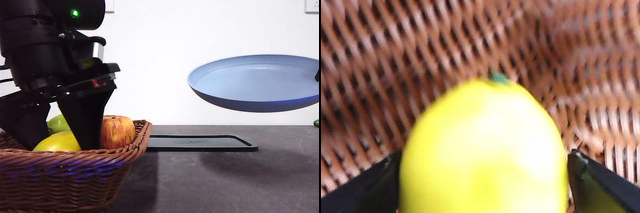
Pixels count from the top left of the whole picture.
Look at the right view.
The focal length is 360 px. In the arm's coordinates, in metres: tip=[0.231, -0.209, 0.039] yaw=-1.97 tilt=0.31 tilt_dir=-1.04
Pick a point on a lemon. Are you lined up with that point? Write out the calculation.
Lemon: at (484, 179)
Going straight down, the gripper lands at: (486, 162)
Error right in the image ≈ -0.006 m
Error up in the image ≈ 0.003 m
Image right, in the arm's axes = (cos(yaw), sin(yaw)) = (cos(-1.97), sin(-1.97)) = (-0.389, -0.921)
Image up, in the arm's axes = (-sin(yaw), cos(yaw)) = (0.921, -0.389)
Move = error right · image right + error up · image up = -0.006 · (-0.389, -0.921) + 0.003 · (0.921, -0.389) = (0.005, 0.004) m
Goal = tip + move = (0.231, -0.209) + (0.005, 0.004) = (0.236, -0.205) m
Distance to move = √(0.005² + 0.004²) = 0.006 m
Lined up (within 0.02 m)? 0.006 < 0.02, so yes
